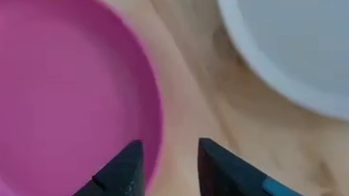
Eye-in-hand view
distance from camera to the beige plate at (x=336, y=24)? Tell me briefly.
I'd estimate 20.1 centimetres.

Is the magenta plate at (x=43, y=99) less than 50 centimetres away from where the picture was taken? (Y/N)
Y

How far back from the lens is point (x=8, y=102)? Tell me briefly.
About 24.6 centimetres from the camera.

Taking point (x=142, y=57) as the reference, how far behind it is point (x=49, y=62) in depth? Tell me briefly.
Close to 3.1 centimetres.

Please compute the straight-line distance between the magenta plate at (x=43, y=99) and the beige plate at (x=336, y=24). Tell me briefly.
They're about 21.5 centimetres apart.

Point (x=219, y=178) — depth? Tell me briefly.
About 8.2 centimetres from the camera.

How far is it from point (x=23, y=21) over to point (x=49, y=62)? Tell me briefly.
Somewhere around 4.0 centimetres.

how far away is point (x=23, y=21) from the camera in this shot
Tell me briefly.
Around 23.6 centimetres.

